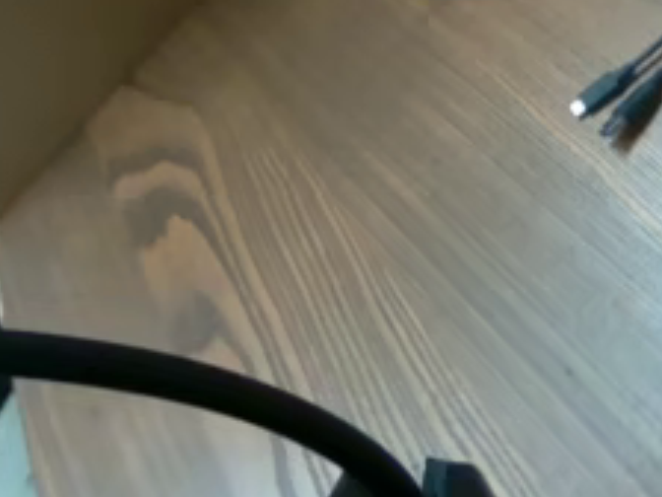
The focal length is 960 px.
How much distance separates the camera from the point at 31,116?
Approx. 34.1 inches.

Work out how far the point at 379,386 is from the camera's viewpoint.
Approx. 21.2 inches.

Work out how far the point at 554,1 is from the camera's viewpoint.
Approx. 22.6 inches.

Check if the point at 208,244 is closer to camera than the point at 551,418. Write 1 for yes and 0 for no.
0

